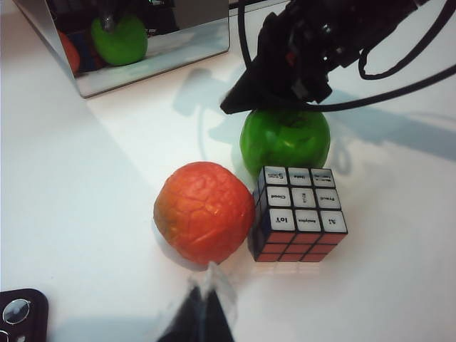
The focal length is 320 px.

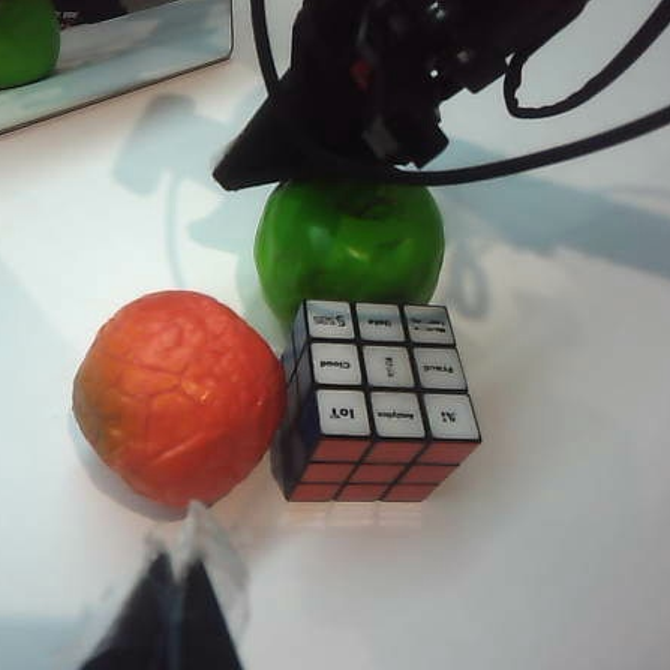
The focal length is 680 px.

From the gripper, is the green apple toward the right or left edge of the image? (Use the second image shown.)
Left.
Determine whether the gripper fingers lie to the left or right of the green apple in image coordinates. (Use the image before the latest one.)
Right.
